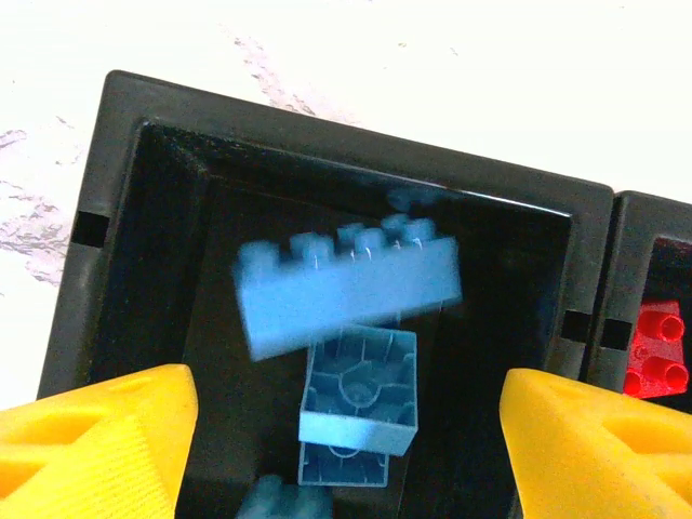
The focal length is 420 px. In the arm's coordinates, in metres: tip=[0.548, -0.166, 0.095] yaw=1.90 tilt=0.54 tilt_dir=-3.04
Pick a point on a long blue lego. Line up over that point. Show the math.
Long blue lego: at (346, 287)
Going straight down, the gripper lands at: (329, 345)
Error right in the image ≈ 0.002 m
Error up in the image ≈ 0.021 m
Image right, in the arm's axes = (cos(yaw), sin(yaw)) = (cos(1.90), sin(1.90)) = (-0.323, 0.946)
Image up, in the arm's axes = (-sin(yaw), cos(yaw)) = (-0.946, -0.323)
Move = error right × image right + error up × image up = 0.002 × (-0.323, 0.946) + 0.021 × (-0.946, -0.323) = (-0.021, -0.005) m
Goal = tip + move = (0.548, -0.166) + (-0.021, -0.005) = (0.527, -0.171) m
Distance to move = √((-0.021)² + (-0.005)²) = 0.022 m
Already lined up (within 0.02 m)? 0.022 ≥ 0.02, so no
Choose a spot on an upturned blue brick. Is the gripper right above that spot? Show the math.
Upturned blue brick: at (358, 395)
Going straight down, the gripper lands at: (329, 345)
Error right in the image ≈ 0.009 m
Error up in the image ≈ -0.015 m
Image right, in the arm's axes = (cos(yaw), sin(yaw)) = (cos(1.90), sin(1.90)) = (-0.323, 0.946)
Image up, in the arm's axes = (-sin(yaw), cos(yaw)) = (-0.946, -0.323)
Move = error right × image right + error up × image up = 0.009 × (-0.323, 0.946) + (-0.015) × (-0.946, -0.323) = (0.011, 0.013) m
Goal = tip + move = (0.548, -0.166) + (0.011, 0.013) = (0.559, -0.153) m
Distance to move = √(0.011² + 0.013²) = 0.017 m
Lined up (within 0.02 m)? 0.017 < 0.02, so yes
